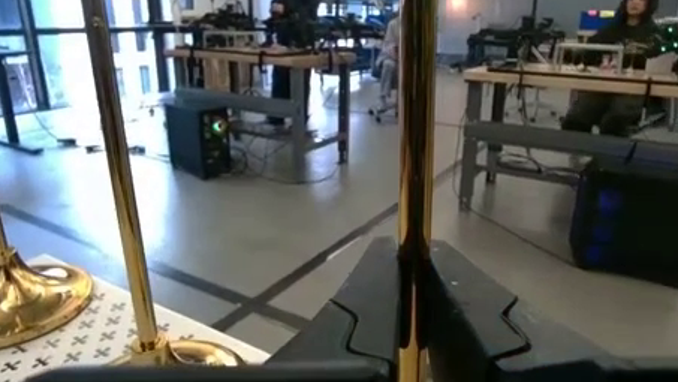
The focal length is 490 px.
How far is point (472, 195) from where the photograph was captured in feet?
9.82

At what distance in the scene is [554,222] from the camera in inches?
108.61

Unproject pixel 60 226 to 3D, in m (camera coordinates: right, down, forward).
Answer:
(-1.496, 0.192, 2.716)

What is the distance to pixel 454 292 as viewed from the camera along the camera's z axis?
77 mm

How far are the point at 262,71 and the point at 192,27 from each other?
61.0cm

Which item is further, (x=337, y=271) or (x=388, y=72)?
(x=388, y=72)

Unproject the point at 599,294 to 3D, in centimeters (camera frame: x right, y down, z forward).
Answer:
(114.5, 45.4, 206.2)

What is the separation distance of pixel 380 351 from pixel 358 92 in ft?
18.06

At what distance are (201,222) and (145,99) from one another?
8.805 feet

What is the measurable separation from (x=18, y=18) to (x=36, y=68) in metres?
0.46

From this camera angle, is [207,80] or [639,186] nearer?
[639,186]

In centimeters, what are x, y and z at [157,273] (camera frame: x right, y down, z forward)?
(-81.4, 37.1, 226.2)

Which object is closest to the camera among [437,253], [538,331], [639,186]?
[538,331]

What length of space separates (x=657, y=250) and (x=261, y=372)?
2.49m

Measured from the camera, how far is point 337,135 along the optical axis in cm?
361.8

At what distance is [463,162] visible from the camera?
9.219 ft

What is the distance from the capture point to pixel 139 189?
325.3cm

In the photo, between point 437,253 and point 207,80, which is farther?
point 207,80

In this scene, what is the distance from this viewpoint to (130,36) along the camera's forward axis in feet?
15.99

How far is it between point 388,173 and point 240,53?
1.33 meters

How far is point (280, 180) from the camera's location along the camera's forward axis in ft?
11.29

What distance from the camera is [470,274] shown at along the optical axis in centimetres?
8.3

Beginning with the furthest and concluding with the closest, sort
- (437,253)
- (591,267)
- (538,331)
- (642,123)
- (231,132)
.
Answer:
(231,132), (642,123), (591,267), (437,253), (538,331)
